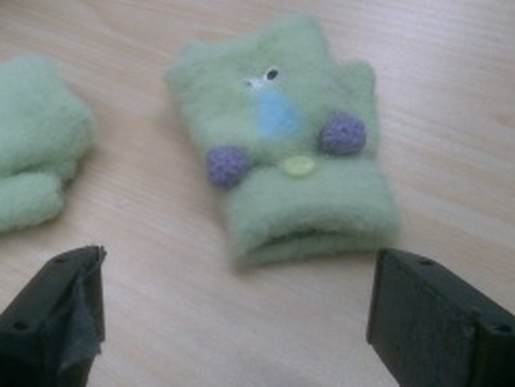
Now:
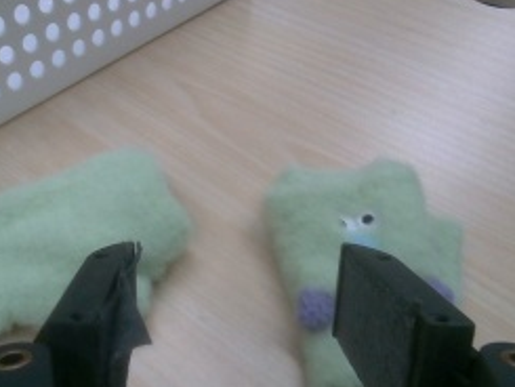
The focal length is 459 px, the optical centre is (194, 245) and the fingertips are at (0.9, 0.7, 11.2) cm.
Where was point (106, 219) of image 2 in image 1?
[1, 123]
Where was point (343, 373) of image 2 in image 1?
[257, 217]
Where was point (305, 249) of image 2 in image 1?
[209, 112]
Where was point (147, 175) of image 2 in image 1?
[39, 74]
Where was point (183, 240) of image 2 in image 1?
[87, 131]
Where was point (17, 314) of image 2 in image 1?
out of view
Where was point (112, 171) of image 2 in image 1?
[4, 80]
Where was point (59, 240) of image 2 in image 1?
out of view
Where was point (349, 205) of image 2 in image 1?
[252, 64]
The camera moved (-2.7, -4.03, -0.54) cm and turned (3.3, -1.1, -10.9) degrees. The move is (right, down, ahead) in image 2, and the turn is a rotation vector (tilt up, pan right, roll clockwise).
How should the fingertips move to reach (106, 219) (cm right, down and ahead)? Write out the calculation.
In image 1: (1, 123)
Lens distortion: small
With the camera's turn undone = (1, 123) rotated by (-3.3, 1.1, 10.9) degrees = (38, 119)
Parallax in y = 119 - 219 = -100 px
Pixels from centre = 119 - 245 = -126 px
Depth = (focal length * move down - pixels from centre * move ahead) / parallax = (459 * (-4.03) - (-126) * (-0.54)) / (-100) = (-1849.77 - 68.04) / (-100) = -1917.81 / (-100) = 19.2 cm
Right of the camera = (x - centre x) * depth / focal length = (106 - 194) * 19.2 / 459 = -3.7 cm
Down from the camera = (y - centre y) * depth / focal length = (219 - 245) * 19.2 / 459 = -1.1 cm
Offset = (right, down, depth) - fingertips = (-3.7, -1.1, 19.2) - (0.9, 0.7, 11.2) = (-4.6, -1.8, 8.0) cm
Between the fingers? no
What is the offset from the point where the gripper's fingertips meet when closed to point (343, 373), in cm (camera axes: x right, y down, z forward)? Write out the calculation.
In image 1: (257, 217)
Lens distortion: small
With the camera's turn undone = (257, 217) rotated by (-3.3, 1.1, 10.9) degrees = (268, 257)
Parallax in y = 257 - 373 = -116 px
Pixels from centre = 257 - 245 = 12 px
Depth = (focal length * move down - pixels from centre * move ahead) / parallax = (459 * (-4.03) - 12 * (-0.54)) / (-116) = (-1849.77 - (-6.48)) / (-116) = -1843.29 / (-116) = 15.9 cm
Right of the camera = (x - centre x) * depth / focal length = (343 - 194) * 15.9 / 459 = 5.2 cm
Down from the camera = (y - centre y) * depth / focal length = (373 - 245) * 15.9 / 459 = 4.4 cm
Offset = (right, down, depth) - fingertips = (5.2, 4.4, 15.9) - (0.9, 0.7, 11.2) = (4.3, 3.7, 4.7) cm
Between the fingers? no
